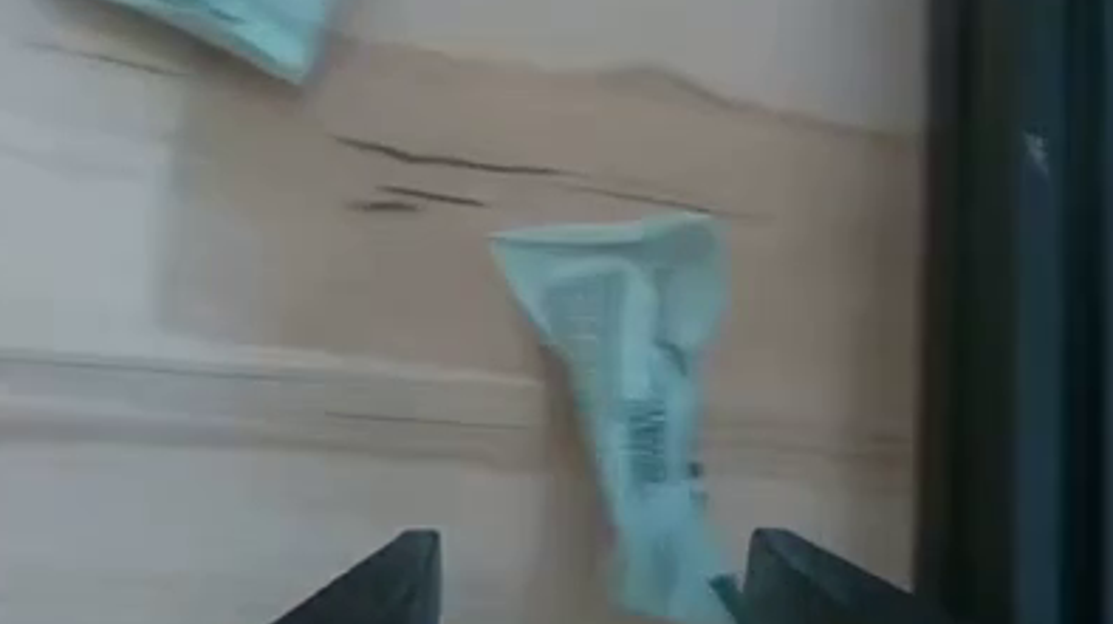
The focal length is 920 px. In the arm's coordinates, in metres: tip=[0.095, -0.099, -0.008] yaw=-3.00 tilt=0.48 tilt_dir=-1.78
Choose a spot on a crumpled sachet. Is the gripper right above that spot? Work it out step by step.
Crumpled sachet: at (634, 408)
Spot straight below the gripper: (567, 556)
Error right in the image ≈ 0.005 m
Error up in the image ≈ 0.019 m
Image right, in the arm's axes = (cos(yaw), sin(yaw)) = (cos(-3.00), sin(-3.00)) = (-0.990, -0.141)
Image up, in the arm's axes = (-sin(yaw), cos(yaw)) = (0.141, -0.990)
Move = error right × image right + error up × image up = 0.005 × (-0.990, -0.141) + 0.019 × (0.141, -0.990) = (-0.002, -0.020) m
Goal = tip + move = (0.095, -0.099) + (-0.002, -0.020) = (0.093, -0.119) m
Distance to move = √((-0.002)² + (-0.020)²) = 0.02010 m
Lined up (within 0.02 m)? 0.02010 ≥ 0.02, so no
